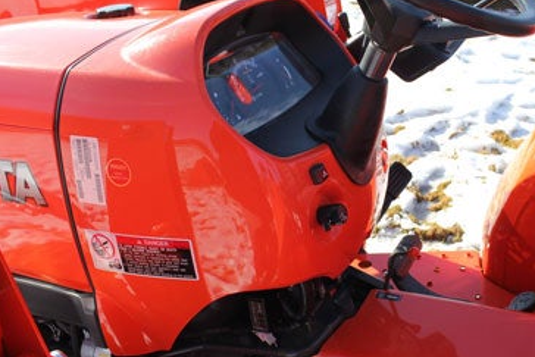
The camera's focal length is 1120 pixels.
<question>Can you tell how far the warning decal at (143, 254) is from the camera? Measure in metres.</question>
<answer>around 1.572 metres</answer>
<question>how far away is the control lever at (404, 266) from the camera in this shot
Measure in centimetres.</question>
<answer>around 188.8 centimetres</answer>
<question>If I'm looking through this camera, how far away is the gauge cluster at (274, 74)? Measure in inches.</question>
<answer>around 68.7 inches</answer>
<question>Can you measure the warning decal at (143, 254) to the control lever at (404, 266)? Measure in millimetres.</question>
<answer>around 493 millimetres</answer>
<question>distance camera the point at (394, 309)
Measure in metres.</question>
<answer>around 1.760 metres</answer>
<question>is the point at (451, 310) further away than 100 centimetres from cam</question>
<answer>yep</answer>
